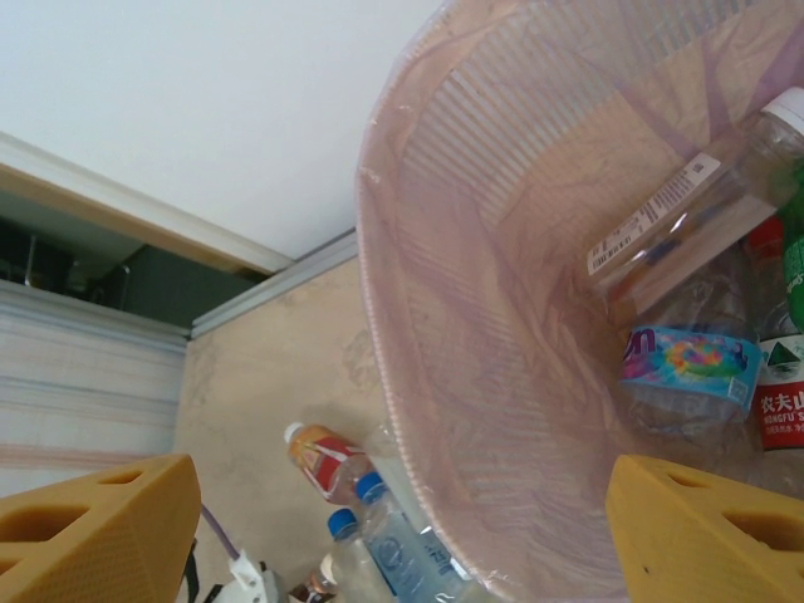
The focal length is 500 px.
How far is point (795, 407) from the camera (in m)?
0.28
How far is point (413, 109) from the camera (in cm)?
23.2
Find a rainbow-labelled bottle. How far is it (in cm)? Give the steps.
Location: (691, 364)
Endpoints: (678, 288), (700, 431)
Size in the image = sqrt((700 - 678)^2 + (431 - 288)^2) = 145 px
True size: about 8.8 cm
Depth = focal length * true size / size in the image = 500 * 8.8 / 145 = 30.3 cm
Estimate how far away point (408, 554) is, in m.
0.44
